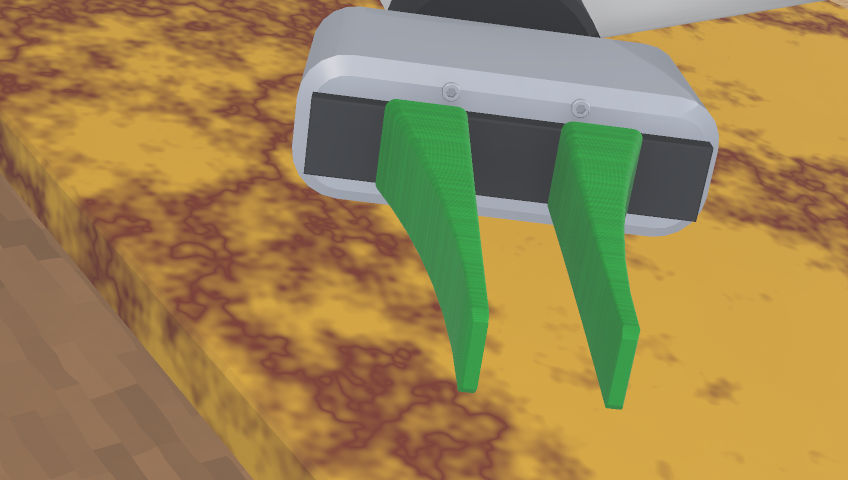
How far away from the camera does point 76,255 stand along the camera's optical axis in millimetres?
515

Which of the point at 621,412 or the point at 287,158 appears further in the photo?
the point at 287,158

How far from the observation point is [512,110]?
0.33 metres

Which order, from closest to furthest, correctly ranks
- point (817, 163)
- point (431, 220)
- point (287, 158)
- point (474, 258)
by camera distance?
point (474, 258) < point (431, 220) < point (287, 158) < point (817, 163)

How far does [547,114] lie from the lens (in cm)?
33.2

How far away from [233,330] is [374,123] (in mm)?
154

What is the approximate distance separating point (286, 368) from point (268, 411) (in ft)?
0.08

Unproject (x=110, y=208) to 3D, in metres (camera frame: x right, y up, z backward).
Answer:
(-0.125, 0.013, -0.506)

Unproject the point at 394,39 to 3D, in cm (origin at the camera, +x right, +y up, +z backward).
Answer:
(-0.8, 5.5, -35.0)

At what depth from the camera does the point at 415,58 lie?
33.5cm

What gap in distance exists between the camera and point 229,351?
1.460 feet

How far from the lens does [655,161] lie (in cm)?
33.1

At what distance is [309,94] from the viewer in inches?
13.02

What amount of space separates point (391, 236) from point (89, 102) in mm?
157

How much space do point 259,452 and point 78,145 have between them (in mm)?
185

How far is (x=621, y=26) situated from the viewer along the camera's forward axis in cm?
47.8

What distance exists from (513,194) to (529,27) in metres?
0.07

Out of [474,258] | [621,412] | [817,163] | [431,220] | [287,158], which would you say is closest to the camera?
[474,258]

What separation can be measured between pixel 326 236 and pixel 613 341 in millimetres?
297

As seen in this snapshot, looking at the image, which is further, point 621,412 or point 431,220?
point 621,412

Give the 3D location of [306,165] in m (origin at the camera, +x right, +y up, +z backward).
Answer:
(-0.031, 0.019, -0.331)

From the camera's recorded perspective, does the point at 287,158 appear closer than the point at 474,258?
No

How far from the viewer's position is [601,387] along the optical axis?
24.2cm
